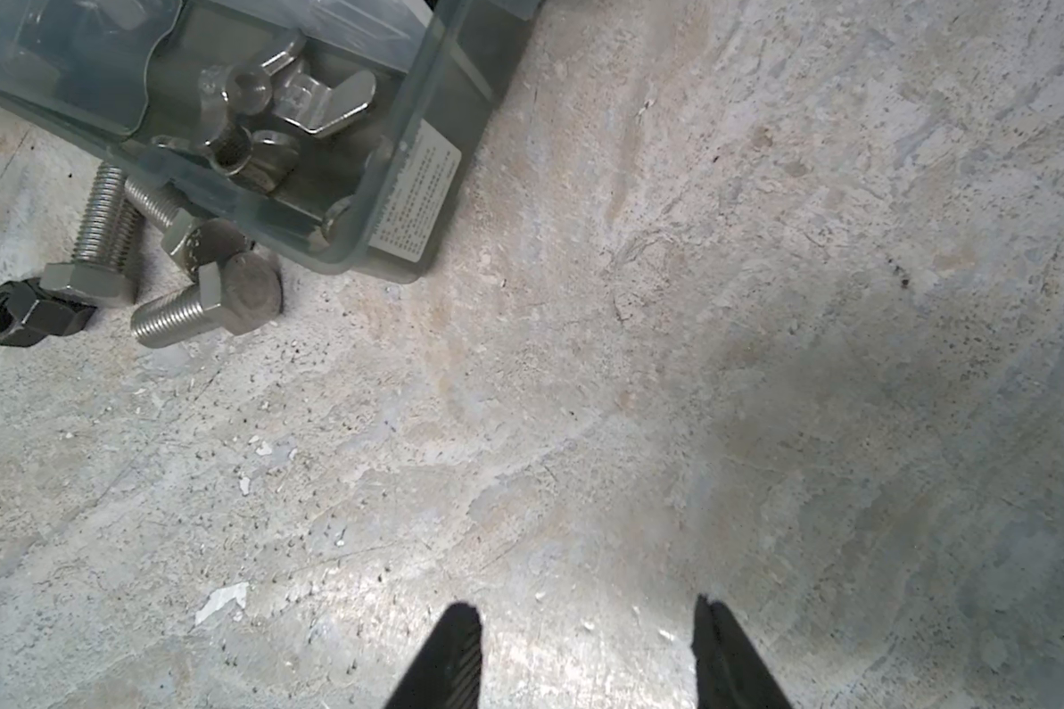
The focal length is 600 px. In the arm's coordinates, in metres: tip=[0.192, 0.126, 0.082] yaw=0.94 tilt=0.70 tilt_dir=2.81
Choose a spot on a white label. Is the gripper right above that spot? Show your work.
White label: at (429, 169)
Spot straight below the gripper: (638, 540)
Error right in the image: about -0.053 m
Error up in the image: about 0.098 m
Image right, in the arm's axes = (cos(yaw), sin(yaw)) = (cos(0.94), sin(0.94)) = (0.590, 0.808)
Image up, in the arm's axes = (-sin(yaw), cos(yaw)) = (-0.808, 0.590)
Move = error right * image right + error up * image up = -0.053 * (0.590, 0.808) + 0.098 * (-0.808, 0.590) = (-0.110, 0.015) m
Target = tip + move = (0.192, 0.126) + (-0.110, 0.015) = (0.082, 0.141) m
Distance to move = sqrt((-0.110)^2 + 0.015^2) = 0.111 m
Lined up (within 0.02 m)? 0.111 >= 0.02, so no
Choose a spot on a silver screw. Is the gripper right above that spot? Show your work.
Silver screw: at (233, 298)
Spot straight below the gripper: (638, 540)
Error right in the image: about -0.125 m
Error up in the image: about 0.067 m
Image right, in the arm's axes = (cos(yaw), sin(yaw)) = (cos(0.94), sin(0.94)) = (0.590, 0.808)
Image up, in the arm's axes = (-sin(yaw), cos(yaw)) = (-0.808, 0.590)
Move = error right * image right + error up * image up = -0.125 * (0.590, 0.808) + 0.067 * (-0.808, 0.590) = (-0.128, -0.061) m
Target = tip + move = (0.192, 0.126) + (-0.128, -0.061) = (0.064, 0.065) m
Distance to move = sqrt((-0.128)^2 + (-0.061)^2) = 0.142 m
Lined up (within 0.02 m)? 0.142 >= 0.02, so no
